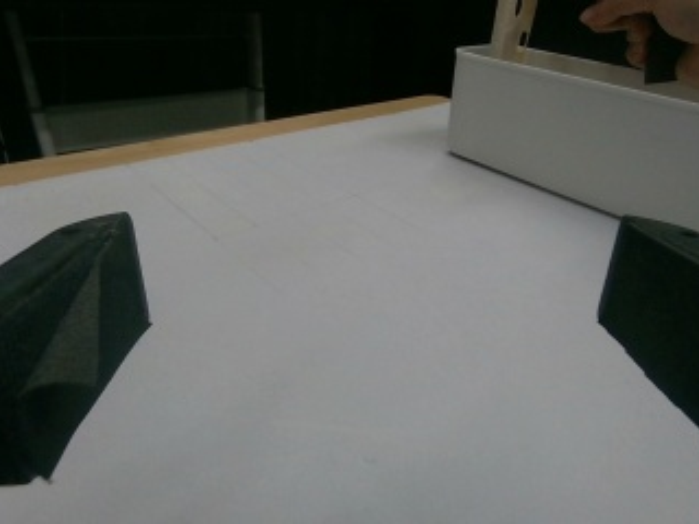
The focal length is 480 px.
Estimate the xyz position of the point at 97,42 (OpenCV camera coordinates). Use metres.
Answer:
(-0.815, -0.710, 1.527)

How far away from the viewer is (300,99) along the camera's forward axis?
1.987m

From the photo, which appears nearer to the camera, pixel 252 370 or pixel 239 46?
pixel 252 370

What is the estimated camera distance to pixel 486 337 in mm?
246

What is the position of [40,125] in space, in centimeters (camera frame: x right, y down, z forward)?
(-95.0, -42.0, 145.3)

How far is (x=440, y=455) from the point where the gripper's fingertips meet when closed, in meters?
0.114

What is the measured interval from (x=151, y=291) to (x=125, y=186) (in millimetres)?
143

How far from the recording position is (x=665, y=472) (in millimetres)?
184

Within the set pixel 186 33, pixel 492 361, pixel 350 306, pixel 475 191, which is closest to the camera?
pixel 492 361

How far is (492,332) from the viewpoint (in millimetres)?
248

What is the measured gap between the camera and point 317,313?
0.252m

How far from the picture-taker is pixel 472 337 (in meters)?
0.245

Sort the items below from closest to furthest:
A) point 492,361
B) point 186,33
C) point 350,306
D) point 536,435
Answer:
1. point 536,435
2. point 492,361
3. point 350,306
4. point 186,33

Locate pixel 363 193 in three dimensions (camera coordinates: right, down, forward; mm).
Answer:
(12, -56, 384)

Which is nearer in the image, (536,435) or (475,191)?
(536,435)

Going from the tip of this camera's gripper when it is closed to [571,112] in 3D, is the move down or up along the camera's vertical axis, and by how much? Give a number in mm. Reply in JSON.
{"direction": "up", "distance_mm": 112}

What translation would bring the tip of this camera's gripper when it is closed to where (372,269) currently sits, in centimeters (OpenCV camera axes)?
(0.9, 0.9, 18.3)

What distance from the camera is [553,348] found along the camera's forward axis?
0.793 ft

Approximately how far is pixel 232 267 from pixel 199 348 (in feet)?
0.229

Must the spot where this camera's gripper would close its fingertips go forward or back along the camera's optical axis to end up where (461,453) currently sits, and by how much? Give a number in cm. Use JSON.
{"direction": "forward", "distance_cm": 7.7}

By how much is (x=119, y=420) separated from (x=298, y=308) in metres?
0.100

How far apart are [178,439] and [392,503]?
84 mm

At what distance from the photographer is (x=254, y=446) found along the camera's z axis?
7.14 inches

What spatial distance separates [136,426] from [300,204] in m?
0.211

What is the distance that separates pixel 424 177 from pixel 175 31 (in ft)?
5.204

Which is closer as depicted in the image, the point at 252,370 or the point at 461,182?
the point at 252,370

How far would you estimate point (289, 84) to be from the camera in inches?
76.04
